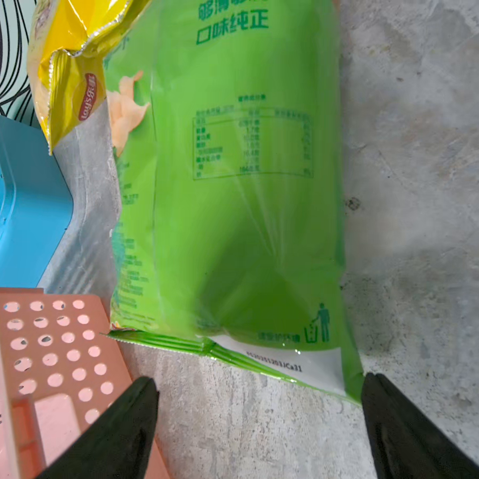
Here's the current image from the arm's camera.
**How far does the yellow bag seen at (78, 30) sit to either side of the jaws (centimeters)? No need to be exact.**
13 centimeters left.

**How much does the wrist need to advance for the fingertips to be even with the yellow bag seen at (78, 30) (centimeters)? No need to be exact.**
Approximately 17 centimeters.

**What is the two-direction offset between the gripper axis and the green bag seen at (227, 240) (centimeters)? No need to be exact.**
1 centimeter left, 4 centimeters up.

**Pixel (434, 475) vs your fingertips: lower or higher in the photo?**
Pixel (434, 475) is lower in the photo.

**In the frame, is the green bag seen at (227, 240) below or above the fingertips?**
The green bag seen at (227, 240) appears above the fingertips in the frame.

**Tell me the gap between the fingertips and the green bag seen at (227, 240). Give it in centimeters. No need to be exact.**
Approximately 5 centimeters.

